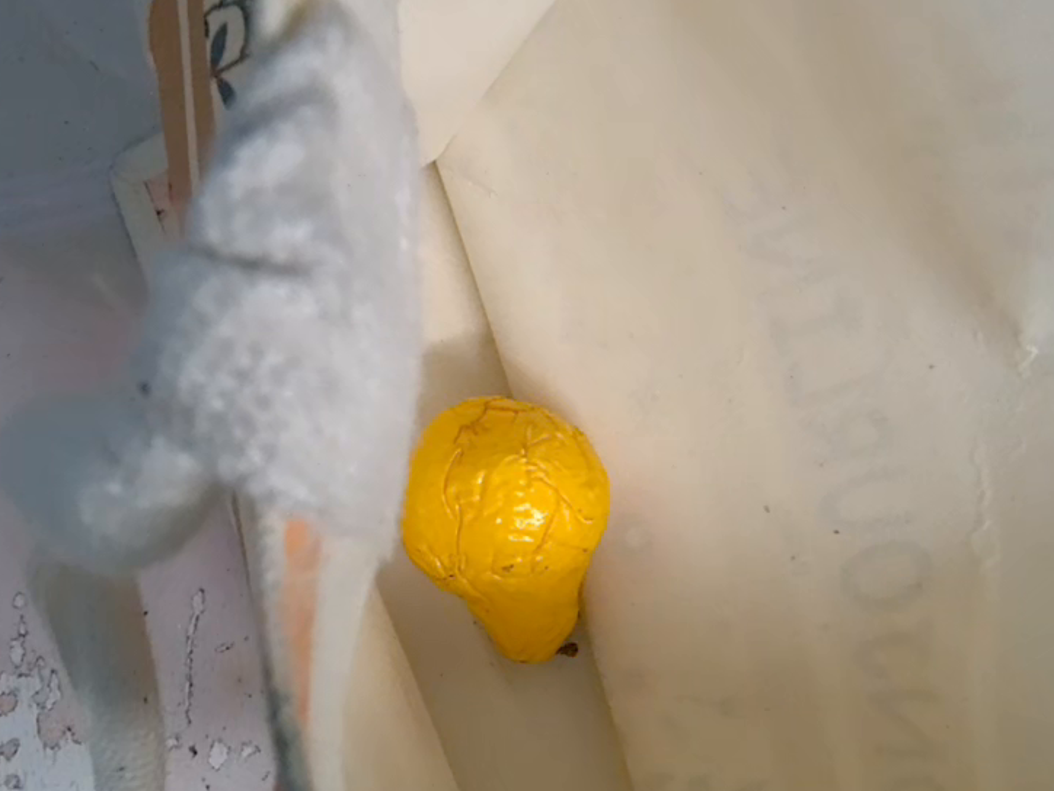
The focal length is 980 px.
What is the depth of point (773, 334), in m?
0.25
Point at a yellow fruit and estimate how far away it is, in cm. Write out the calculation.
Position in the image: (505, 522)
Edges: (473, 615), (536, 405)
Size in the image = √((536 - 473)² + (615 - 405)²) = 219 px
True size ≈ 6.3 cm
Distance = focal length · true size / size in the image = 980 · 6.3 / 219 = 28.2 cm
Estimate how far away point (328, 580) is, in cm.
8.3
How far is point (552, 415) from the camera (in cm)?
30.1
